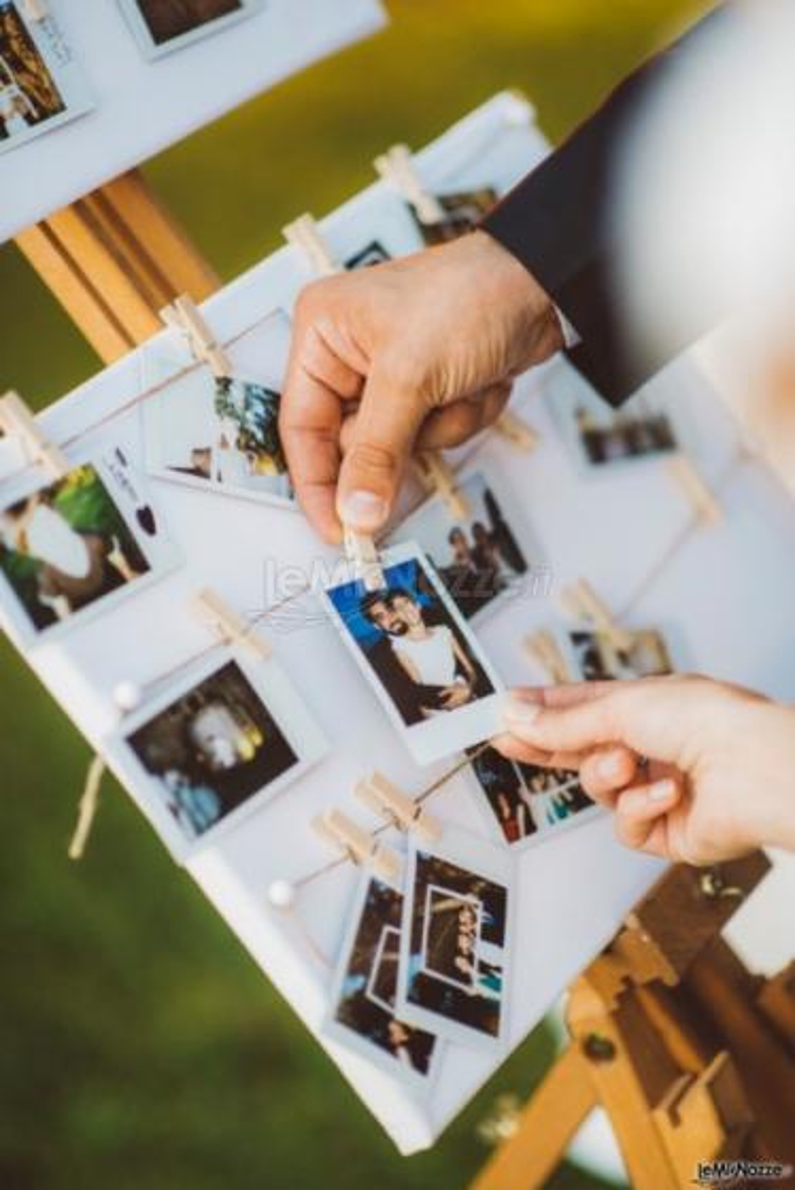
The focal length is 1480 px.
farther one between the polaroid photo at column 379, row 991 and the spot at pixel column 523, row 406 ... The spot at pixel column 523, row 406
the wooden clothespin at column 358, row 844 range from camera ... 55.8cm
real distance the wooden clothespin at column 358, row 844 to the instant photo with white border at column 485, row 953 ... 6.7cm
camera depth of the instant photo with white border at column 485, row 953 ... 57.0cm
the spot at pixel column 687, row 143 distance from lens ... 61.6cm
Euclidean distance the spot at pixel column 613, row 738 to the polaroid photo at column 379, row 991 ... 13.2cm
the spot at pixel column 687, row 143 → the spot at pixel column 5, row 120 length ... 27.6cm
